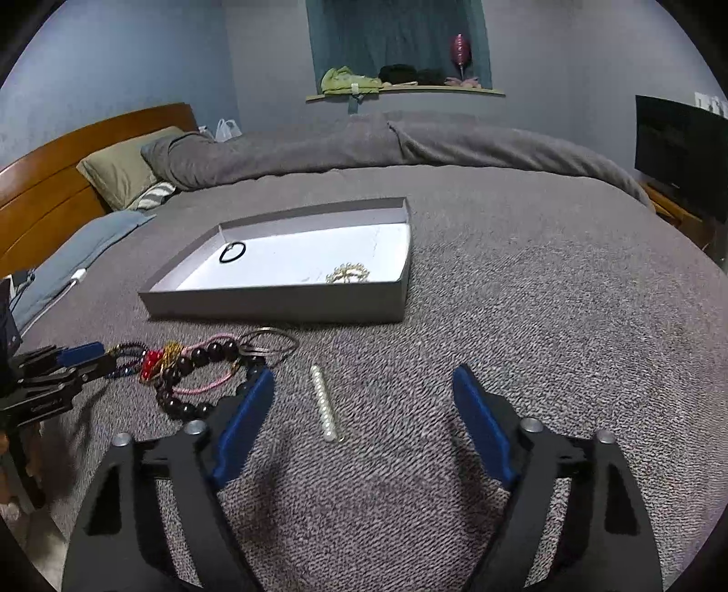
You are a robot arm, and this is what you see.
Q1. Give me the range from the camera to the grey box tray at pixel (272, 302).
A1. 21 cm

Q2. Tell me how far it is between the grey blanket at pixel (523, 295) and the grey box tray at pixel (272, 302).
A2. 20 cm

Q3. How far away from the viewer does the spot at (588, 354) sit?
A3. 14 cm

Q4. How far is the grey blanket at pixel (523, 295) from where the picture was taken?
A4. 20 cm

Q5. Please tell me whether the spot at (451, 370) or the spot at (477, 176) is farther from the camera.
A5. the spot at (477, 176)

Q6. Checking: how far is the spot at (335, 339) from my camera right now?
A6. 19 cm

